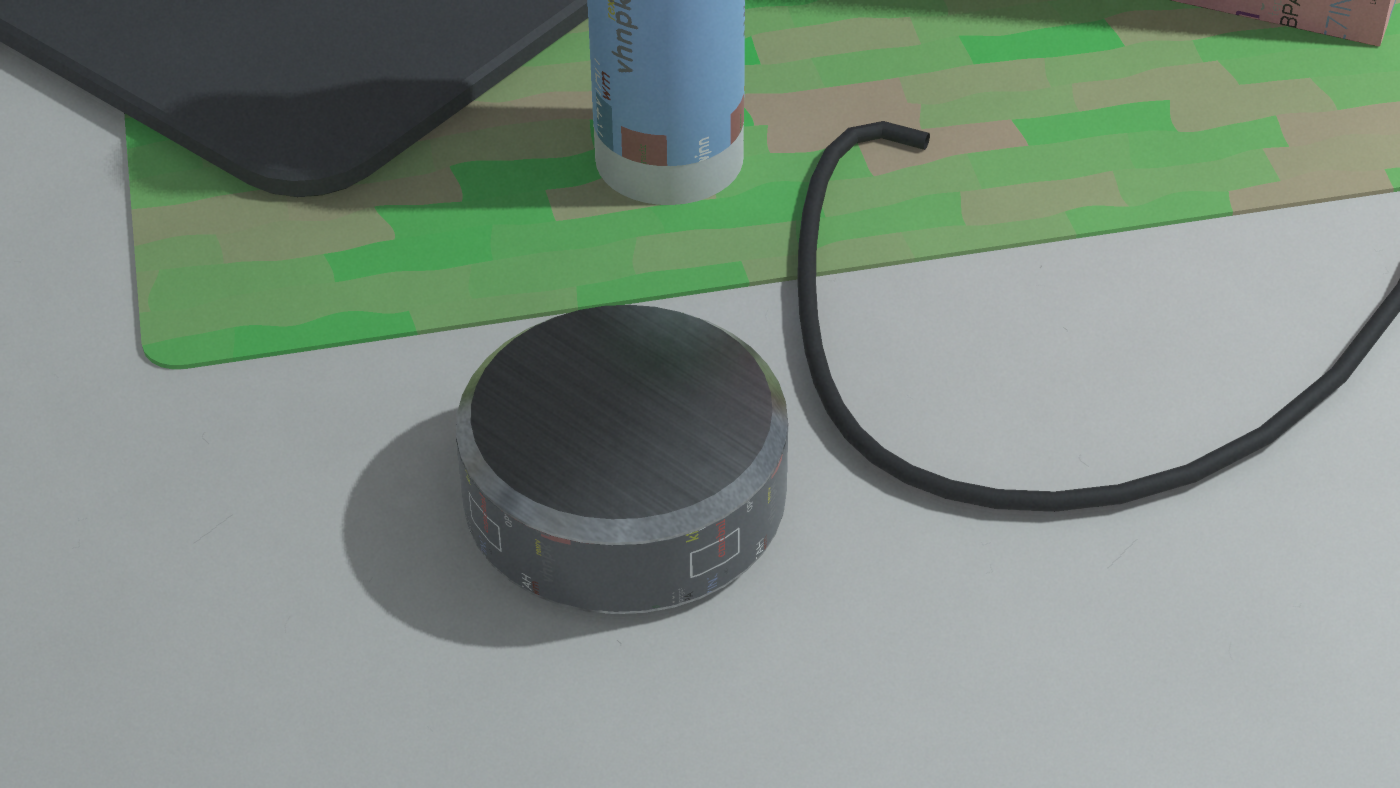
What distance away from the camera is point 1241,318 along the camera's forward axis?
0.72 metres

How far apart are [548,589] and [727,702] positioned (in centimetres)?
5.4

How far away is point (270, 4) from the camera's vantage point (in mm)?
808

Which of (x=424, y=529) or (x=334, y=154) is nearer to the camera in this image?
(x=424, y=529)

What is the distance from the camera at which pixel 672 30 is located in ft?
2.32

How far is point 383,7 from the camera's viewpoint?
2.646 feet

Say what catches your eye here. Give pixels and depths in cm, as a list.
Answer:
- can [623,458]: 63.3 cm

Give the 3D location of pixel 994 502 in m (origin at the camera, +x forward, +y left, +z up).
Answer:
(0.662, -0.077, -0.028)

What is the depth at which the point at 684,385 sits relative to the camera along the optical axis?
651mm

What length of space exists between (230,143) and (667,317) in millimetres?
169

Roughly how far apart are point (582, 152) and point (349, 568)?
17.5 cm

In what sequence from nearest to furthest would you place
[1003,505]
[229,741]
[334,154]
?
[229,741], [1003,505], [334,154]

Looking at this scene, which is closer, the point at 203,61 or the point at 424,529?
the point at 424,529

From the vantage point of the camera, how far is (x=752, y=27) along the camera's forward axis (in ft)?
2.67

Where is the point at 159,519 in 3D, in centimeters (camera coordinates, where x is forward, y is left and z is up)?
(66.7, 14.2, -3.3)

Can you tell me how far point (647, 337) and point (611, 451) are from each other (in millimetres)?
42

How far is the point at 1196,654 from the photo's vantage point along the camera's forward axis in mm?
632

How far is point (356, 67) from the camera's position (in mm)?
785
